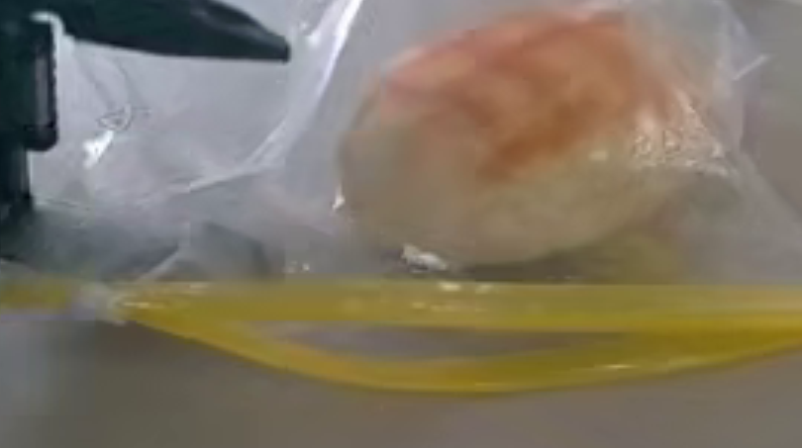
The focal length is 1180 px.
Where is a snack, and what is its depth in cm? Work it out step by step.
Location: (512, 143)
Edges: (342, 199), (689, 83)
Size in the image = sqrt((689 - 342)^2 + (199 - 83)^2) = 366 px
Physical size: about 9.1 cm
Distance = focal length * physical size / size in the image = 1180 * 9.1 / 366 = 29.3 cm
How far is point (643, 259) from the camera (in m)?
0.26
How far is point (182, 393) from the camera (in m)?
0.25
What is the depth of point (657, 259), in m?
0.26
